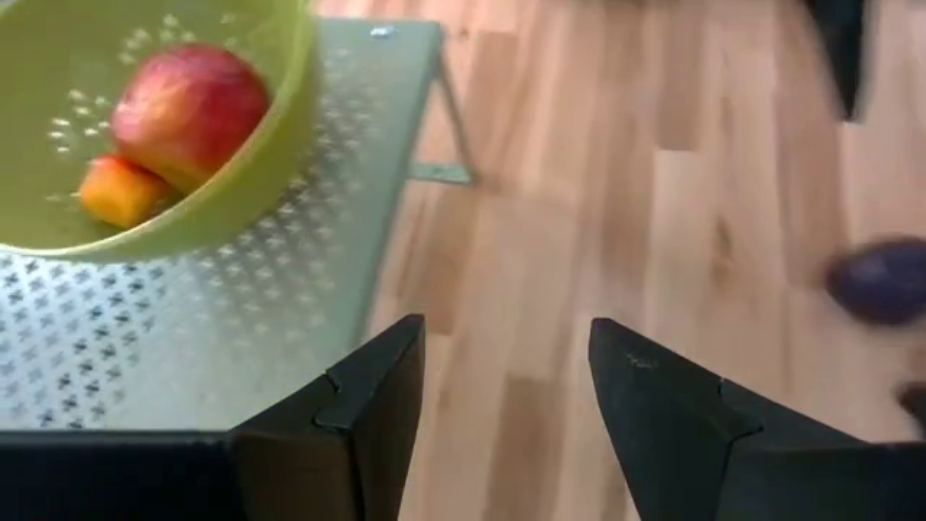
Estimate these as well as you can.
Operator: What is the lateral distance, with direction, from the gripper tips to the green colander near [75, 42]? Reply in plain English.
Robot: Estimate: 19 cm left.
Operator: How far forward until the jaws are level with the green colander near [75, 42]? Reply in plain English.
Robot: Around 14 cm forward.
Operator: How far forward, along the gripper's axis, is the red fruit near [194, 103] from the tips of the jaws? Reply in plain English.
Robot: Approx. 9 cm.
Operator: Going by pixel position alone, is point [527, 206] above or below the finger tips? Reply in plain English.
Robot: In the image, point [527, 206] is above the finger tips.
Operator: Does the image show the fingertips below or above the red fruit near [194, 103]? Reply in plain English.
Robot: The fingertips appear below the red fruit near [194, 103] in the image.
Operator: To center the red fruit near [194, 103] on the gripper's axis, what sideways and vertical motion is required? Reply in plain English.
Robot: Slide 11 cm left and 5 cm up.
